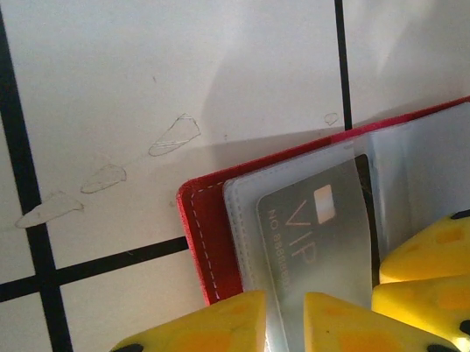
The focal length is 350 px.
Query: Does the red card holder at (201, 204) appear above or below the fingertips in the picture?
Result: above
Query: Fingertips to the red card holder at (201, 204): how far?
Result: 3.6 centimeters
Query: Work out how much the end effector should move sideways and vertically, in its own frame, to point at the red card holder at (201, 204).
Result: left by 2.1 centimeters; up by 2.7 centimeters
